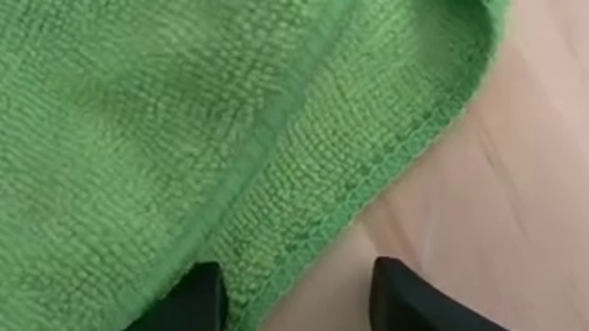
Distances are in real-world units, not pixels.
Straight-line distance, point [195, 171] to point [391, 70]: 4.3 centimeters.
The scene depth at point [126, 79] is 11.1 centimeters.
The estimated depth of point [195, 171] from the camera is 10.9 centimeters.
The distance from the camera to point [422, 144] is 11.7 centimeters.
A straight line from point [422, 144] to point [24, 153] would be 7.7 centimeters long.
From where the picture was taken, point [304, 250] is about 11.2 centimeters away.
